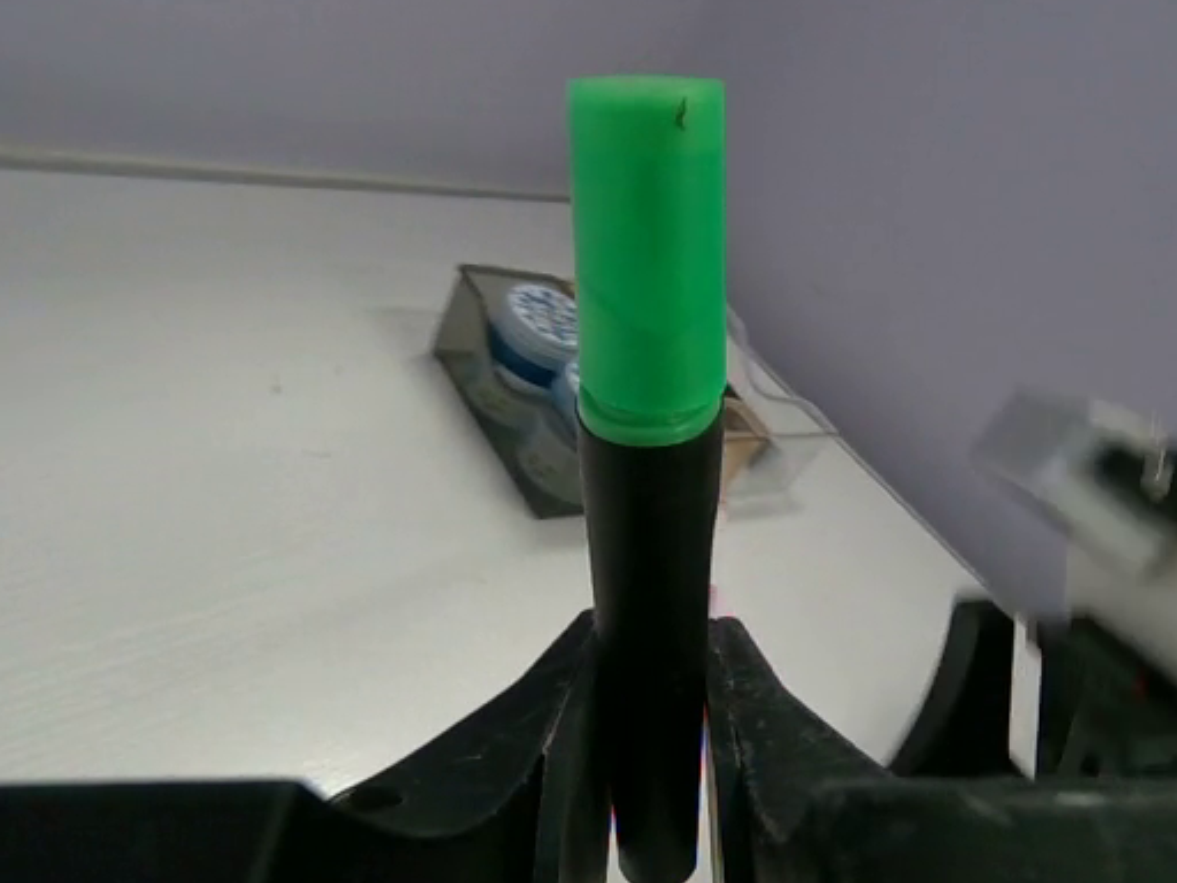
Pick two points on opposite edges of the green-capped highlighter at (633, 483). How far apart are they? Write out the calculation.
True size: about 1.5 cm
Opposite edges: (585, 485), (718, 482)
Size in the image = sqrt((718 - 585)^2 + (485 - 482)^2) = 133 px
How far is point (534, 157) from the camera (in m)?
0.82
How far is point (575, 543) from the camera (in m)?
0.52
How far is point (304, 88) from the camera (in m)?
0.62
